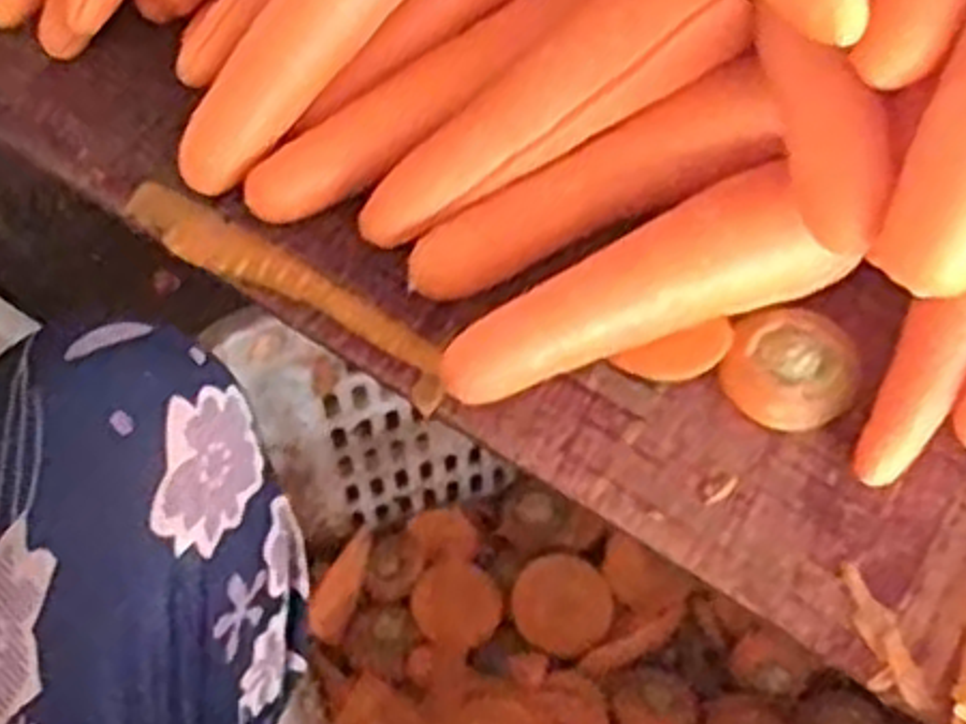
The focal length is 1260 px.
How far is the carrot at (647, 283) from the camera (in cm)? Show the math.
Opposite edges: (450, 396), (851, 260)
Actual size ≈ 16.7 cm
Apparent size = √((851 − 450)² + (396 − 260)²) = 423 px
Distance from the camera = focal length × actual size / apparent size = 1260 × 16.7 / 423 = 49.7 cm
